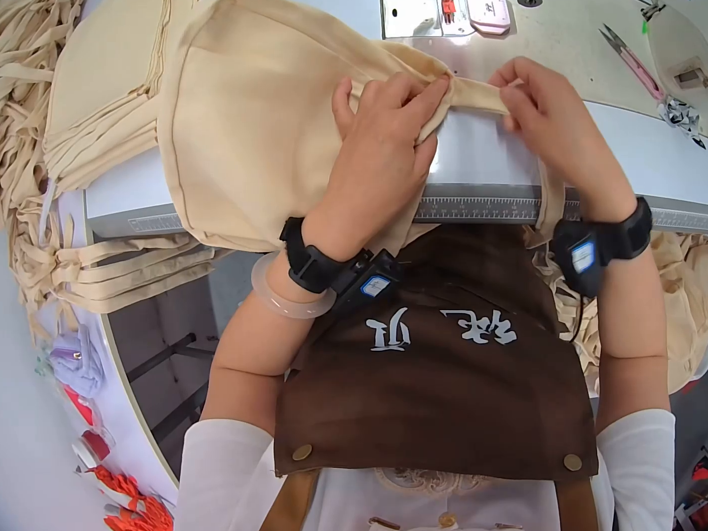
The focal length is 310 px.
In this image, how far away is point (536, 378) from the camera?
194mm

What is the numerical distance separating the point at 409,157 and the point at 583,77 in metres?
0.219

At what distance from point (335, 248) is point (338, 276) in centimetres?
3.8

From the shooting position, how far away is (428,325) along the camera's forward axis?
269 millimetres

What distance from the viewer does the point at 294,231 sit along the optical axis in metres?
0.240

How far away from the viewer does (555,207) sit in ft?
0.761

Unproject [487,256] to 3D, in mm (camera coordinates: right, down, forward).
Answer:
(177, -11, 384)

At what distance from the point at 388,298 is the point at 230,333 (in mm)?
167

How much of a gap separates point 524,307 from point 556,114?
0.927 feet

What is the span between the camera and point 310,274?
235 mm

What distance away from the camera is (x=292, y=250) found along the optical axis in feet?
0.783

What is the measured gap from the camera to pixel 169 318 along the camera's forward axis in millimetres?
1288

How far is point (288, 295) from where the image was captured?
0.261 meters

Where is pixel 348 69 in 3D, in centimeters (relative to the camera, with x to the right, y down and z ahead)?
(-0.7, -16.9, 22.8)

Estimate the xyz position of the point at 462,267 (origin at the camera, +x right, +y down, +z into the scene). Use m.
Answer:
(0.147, 0.003, 0.401)

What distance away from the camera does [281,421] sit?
0.652 feet

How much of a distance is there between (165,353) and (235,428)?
1.064m
